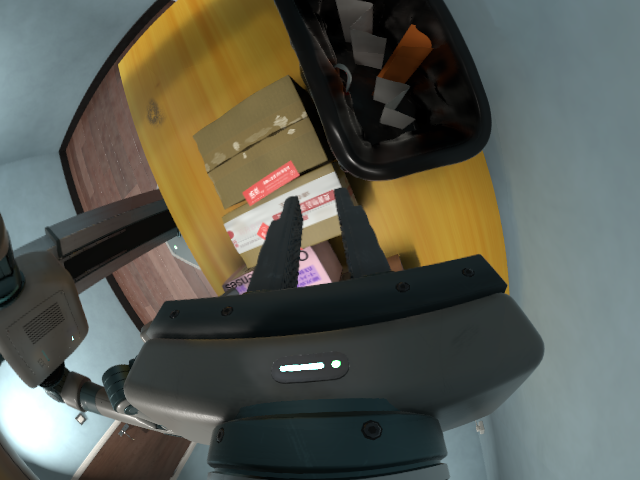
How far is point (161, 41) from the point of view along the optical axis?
344 millimetres

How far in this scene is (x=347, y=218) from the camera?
0.471 ft

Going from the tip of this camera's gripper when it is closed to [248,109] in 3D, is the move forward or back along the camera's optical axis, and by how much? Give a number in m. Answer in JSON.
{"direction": "forward", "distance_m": 0.081}

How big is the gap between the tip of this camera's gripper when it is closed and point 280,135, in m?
0.147

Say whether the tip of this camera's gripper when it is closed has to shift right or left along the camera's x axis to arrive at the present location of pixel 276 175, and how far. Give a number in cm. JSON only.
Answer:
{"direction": "left", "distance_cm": 5.7}

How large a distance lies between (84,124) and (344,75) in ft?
8.411

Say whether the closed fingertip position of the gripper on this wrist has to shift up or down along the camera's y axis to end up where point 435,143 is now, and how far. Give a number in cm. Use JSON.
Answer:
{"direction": "up", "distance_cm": 6.9}

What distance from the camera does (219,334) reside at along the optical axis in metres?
0.067

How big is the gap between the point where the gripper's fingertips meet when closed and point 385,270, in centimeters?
12.1

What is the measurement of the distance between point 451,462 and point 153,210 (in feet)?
9.069

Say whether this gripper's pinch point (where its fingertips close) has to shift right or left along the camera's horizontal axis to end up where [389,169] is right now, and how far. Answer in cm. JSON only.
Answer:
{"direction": "right", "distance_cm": 6.9}

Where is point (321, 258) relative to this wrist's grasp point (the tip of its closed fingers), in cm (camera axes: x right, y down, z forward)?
(0.4, 6.0, 17.6)

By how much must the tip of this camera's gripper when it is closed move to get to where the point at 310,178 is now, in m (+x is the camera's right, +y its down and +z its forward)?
(-0.011, -0.051, 0.106)

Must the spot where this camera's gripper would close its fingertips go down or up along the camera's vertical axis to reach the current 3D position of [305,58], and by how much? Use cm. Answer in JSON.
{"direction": "up", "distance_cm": 15.4}

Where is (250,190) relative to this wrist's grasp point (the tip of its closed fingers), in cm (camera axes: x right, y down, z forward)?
(-9.7, -4.0, 12.1)

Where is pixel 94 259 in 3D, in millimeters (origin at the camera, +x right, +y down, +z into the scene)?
(-792, 68, 584)

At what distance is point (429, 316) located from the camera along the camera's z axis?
59 mm

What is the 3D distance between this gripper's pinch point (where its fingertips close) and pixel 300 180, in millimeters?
123

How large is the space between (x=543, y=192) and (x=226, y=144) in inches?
18.19

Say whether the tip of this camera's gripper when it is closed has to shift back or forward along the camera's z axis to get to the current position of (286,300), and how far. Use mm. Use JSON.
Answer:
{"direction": "back", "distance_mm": 130}
